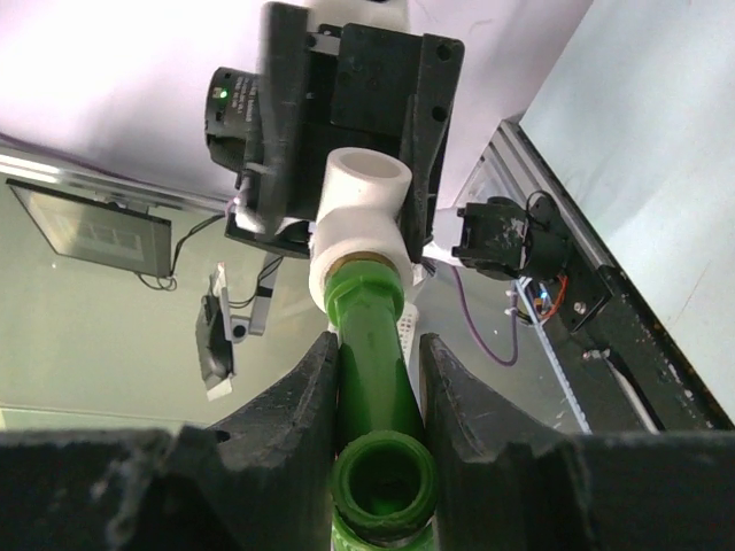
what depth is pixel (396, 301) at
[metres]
0.165m.
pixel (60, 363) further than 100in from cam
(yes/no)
No.
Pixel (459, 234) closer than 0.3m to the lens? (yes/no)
No.
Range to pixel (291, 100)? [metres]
0.219m.
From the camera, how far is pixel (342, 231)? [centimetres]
18.0cm.
